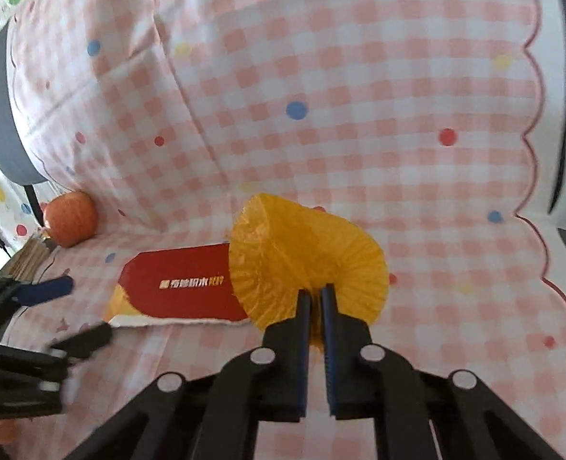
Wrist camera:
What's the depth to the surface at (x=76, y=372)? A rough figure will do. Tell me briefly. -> Approximately 17 centimeters.
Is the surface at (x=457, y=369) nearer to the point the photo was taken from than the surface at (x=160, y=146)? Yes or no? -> Yes
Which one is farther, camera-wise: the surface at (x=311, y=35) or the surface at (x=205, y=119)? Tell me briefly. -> The surface at (x=205, y=119) is further away.
